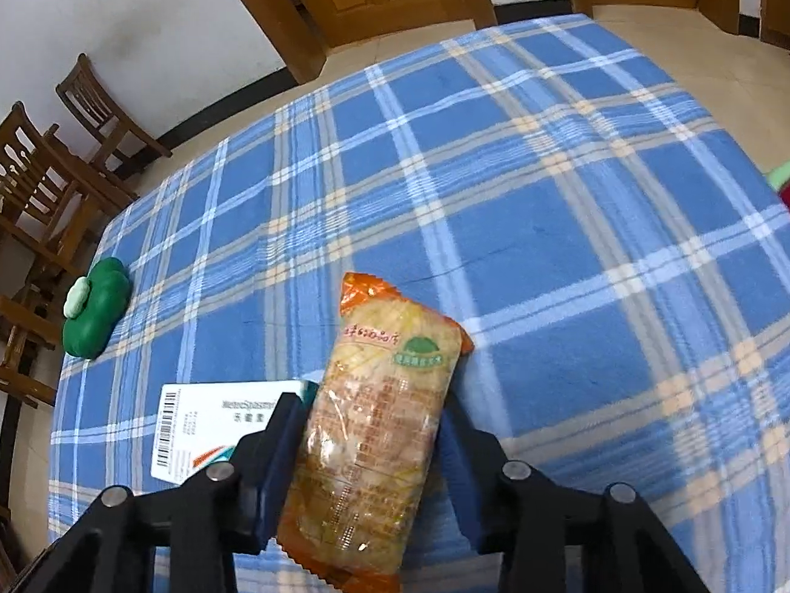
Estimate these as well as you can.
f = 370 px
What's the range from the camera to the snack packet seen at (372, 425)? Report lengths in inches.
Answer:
4.2 in.
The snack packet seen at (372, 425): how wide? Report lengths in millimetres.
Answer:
38 mm.
